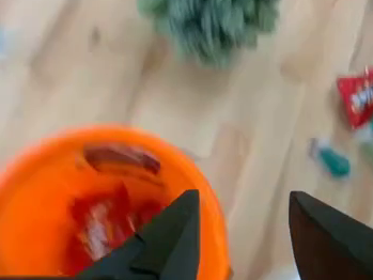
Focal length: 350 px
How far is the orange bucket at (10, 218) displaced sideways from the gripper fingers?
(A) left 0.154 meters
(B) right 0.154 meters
(A)
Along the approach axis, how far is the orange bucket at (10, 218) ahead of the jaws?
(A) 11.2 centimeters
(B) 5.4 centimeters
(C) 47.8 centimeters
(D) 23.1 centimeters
(A)
